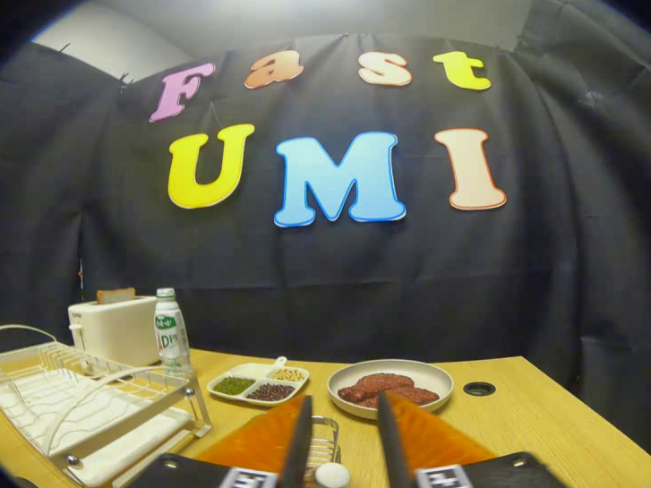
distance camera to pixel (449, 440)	77 mm
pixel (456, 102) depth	762 mm
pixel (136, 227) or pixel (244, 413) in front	pixel (244, 413)
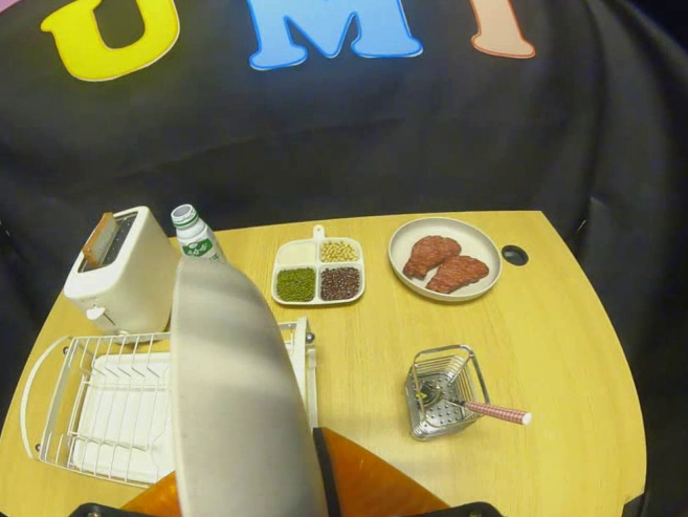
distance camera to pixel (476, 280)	545 mm
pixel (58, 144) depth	528 mm
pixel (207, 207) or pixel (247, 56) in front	pixel (247, 56)
